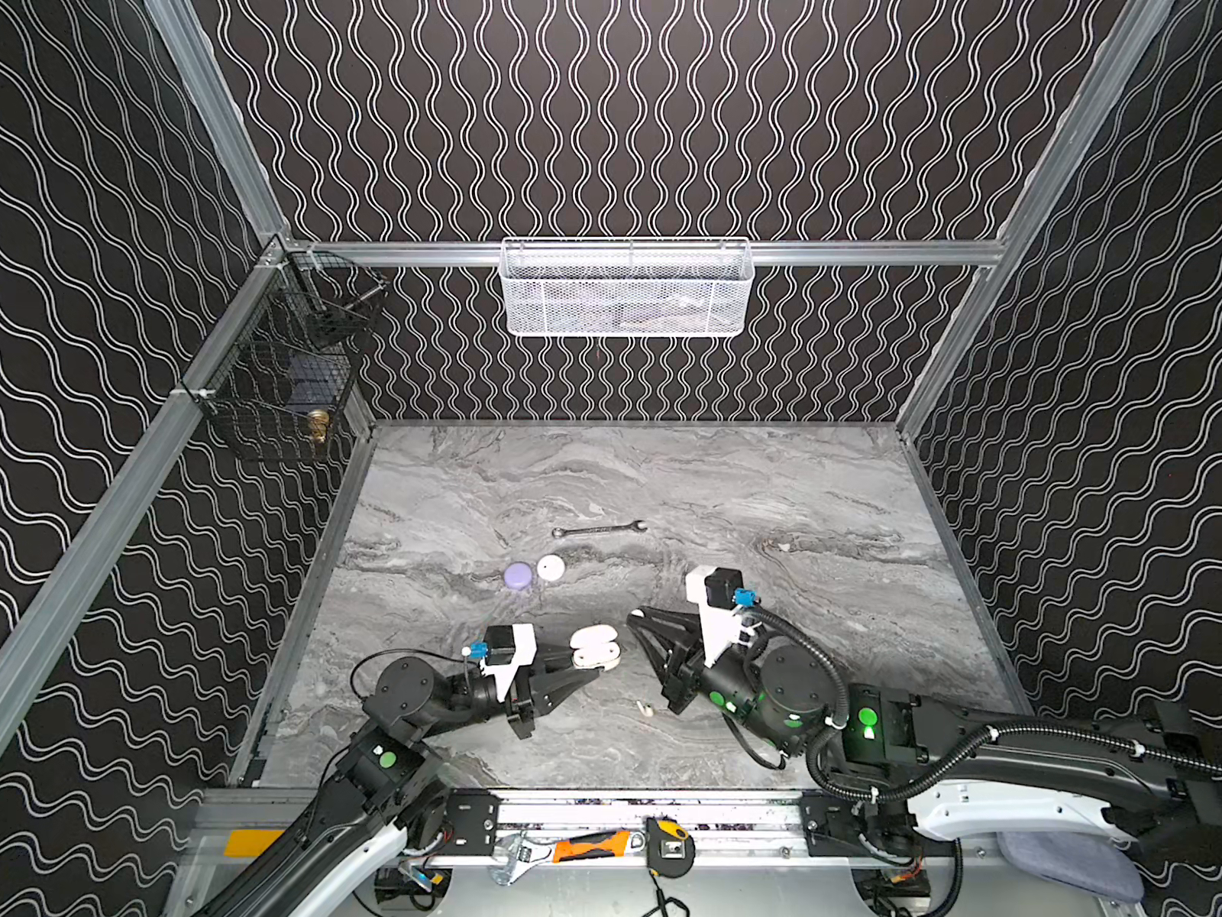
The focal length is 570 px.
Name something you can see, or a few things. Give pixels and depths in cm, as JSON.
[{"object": "black yellow tape measure", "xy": [666, 841], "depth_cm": 71.9}, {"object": "silver combination wrench", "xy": [638, 526], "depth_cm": 106.2}, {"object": "black wire basket", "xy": [281, 387], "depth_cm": 94.9}]
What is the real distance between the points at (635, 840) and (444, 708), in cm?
35.5
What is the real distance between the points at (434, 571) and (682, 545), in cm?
44.5
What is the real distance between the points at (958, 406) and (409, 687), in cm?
107.4
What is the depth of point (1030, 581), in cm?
89.5
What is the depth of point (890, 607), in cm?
96.7
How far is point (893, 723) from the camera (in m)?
0.507
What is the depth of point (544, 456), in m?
1.172
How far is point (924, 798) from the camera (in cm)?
63.2
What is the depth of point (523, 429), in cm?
122.4
